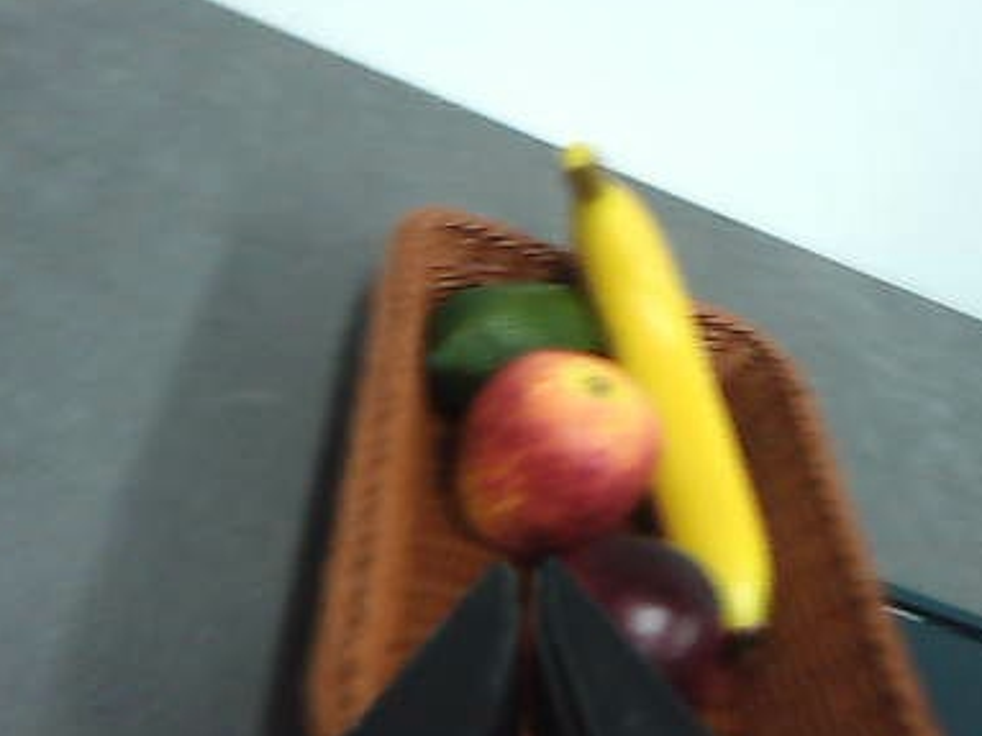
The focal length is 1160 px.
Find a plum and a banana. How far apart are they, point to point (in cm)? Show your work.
Plum: pixel (660, 603), depth ≈ 34.0 cm
Banana: pixel (667, 388), depth ≈ 45.5 cm
Difference across the image ≈ 5.8 cm
Depth difference = 45.5 - 34.0 = 11.5 cm
Straight-line distance = √(difference across the image² + depth difference²) = √(5.8² + 11.5²) = 12.9 cm
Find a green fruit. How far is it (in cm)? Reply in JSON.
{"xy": [508, 329], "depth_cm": 44.4}
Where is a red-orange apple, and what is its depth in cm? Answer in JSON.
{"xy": [557, 444], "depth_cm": 38.5}
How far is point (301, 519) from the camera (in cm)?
40.2
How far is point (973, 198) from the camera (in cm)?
81.3
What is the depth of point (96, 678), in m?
0.32
